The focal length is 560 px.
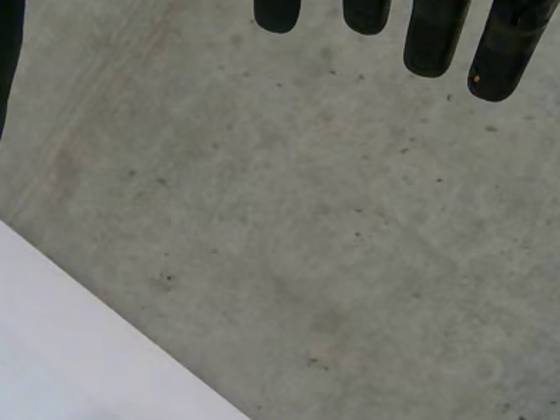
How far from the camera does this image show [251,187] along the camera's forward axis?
26.30 inches

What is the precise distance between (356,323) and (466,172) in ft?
0.71

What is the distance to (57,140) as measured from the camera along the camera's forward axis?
0.69m

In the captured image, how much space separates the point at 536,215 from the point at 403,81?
21.1 centimetres

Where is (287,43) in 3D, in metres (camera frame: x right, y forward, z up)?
(0.008, 0.648, 0.190)

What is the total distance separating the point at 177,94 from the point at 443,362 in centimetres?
44.7

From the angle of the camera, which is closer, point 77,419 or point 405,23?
point 77,419

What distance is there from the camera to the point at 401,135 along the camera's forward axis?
64.5 cm

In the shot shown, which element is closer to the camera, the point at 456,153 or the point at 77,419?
the point at 77,419

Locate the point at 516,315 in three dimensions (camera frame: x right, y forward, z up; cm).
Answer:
(27.1, 65.1, -12.2)

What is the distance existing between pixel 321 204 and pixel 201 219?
0.476 feet

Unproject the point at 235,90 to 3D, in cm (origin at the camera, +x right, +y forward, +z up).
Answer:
(-5.2, 65.9, 13.9)

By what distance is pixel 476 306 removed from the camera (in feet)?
2.15

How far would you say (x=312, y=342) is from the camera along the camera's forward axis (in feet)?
2.23

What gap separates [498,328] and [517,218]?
0.13m

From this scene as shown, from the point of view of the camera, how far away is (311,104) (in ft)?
2.14

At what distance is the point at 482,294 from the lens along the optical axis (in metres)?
0.65

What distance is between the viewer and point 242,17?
650 millimetres

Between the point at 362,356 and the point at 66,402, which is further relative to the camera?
the point at 362,356

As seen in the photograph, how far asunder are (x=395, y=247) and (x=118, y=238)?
335mm

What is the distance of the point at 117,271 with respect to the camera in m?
0.69
